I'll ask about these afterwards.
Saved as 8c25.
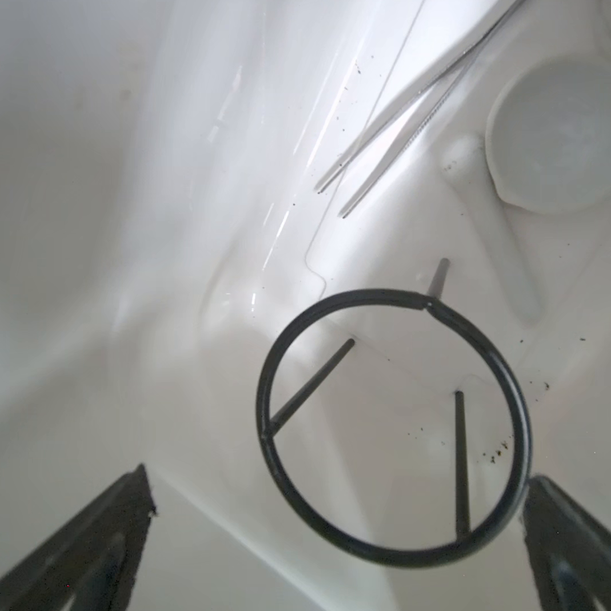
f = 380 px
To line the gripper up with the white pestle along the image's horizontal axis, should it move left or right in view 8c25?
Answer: right
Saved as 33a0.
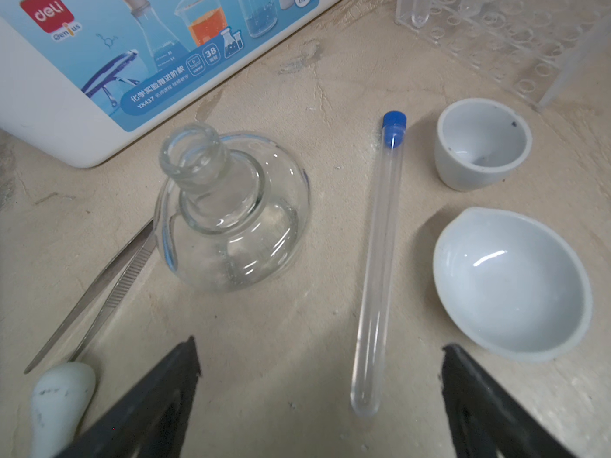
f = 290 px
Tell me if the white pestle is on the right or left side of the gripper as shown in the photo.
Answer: left
